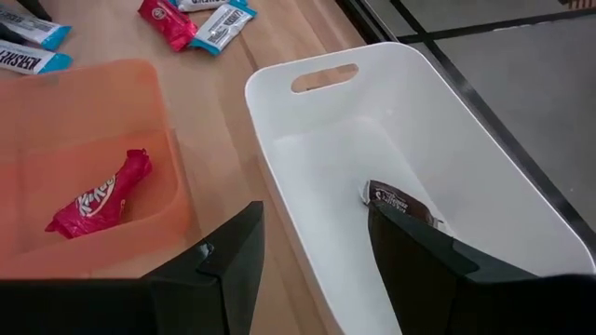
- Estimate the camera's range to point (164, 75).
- 0.297 m.
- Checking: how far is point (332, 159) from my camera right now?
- 0.263 m.
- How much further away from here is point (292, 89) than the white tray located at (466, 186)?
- 0.088 m.
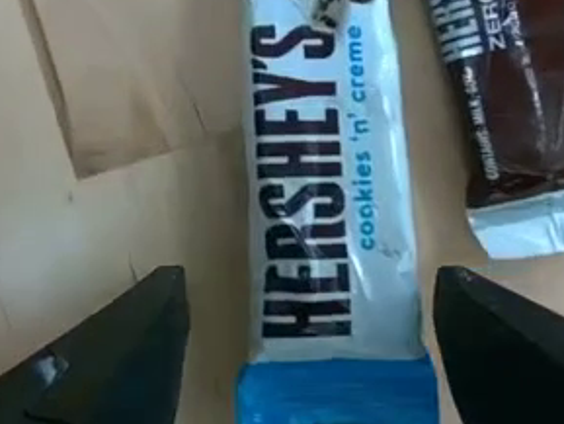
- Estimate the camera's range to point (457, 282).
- 0.103 m.
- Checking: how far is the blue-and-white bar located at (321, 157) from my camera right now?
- 0.100 m.
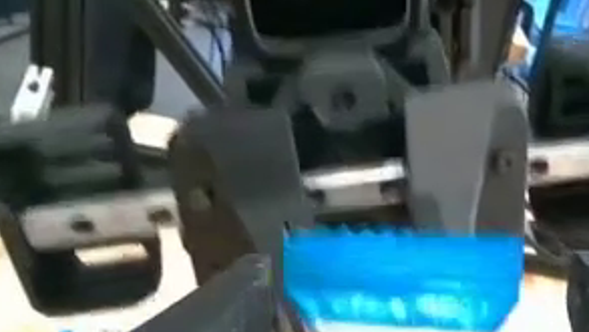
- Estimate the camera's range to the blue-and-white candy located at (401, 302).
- 0.088 m.
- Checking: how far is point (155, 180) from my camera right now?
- 0.181 m.
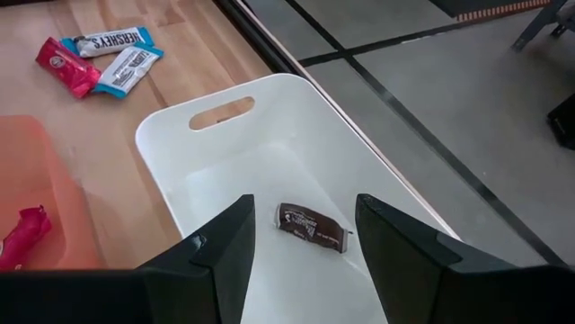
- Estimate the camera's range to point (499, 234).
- 1.297 m.
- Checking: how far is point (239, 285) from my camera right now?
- 0.078 m.
